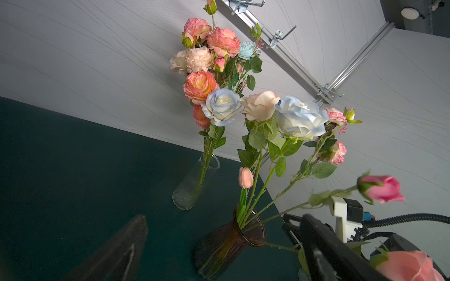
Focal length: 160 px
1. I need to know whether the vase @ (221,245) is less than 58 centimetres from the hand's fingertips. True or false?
true
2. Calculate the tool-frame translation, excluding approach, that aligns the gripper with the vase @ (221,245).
left 0.4 centimetres and down 30.7 centimetres
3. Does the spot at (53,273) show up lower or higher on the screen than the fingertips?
lower
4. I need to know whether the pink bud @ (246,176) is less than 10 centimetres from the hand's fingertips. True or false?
false
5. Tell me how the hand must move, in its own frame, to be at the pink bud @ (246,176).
right 5.2 centimetres, down 14.3 centimetres and forward 21.3 centimetres
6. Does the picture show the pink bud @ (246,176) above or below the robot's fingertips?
above
